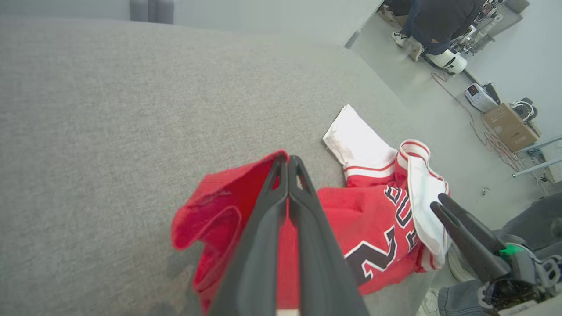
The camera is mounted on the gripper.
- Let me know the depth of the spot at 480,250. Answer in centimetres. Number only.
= 19.0
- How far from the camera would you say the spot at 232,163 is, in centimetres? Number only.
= 20.5
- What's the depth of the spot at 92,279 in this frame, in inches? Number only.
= 4.8
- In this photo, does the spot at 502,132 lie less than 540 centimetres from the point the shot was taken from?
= Yes.
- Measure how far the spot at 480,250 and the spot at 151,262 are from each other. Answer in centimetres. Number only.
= 27.6
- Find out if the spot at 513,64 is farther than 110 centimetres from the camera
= Yes.
